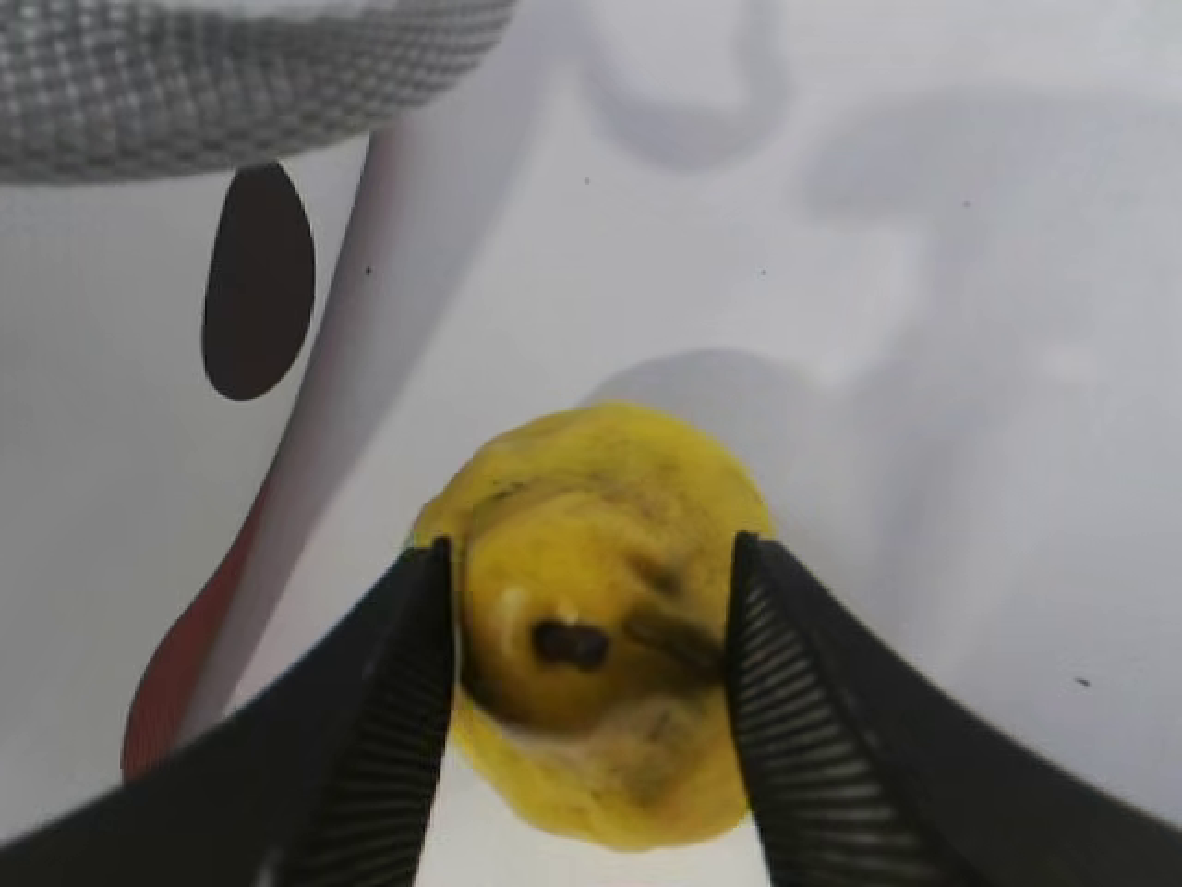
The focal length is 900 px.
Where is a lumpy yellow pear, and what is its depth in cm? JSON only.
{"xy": [591, 472], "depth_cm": 13.3}
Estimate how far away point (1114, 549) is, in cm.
17.4
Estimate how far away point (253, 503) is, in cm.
20.1
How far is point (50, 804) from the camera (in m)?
0.157
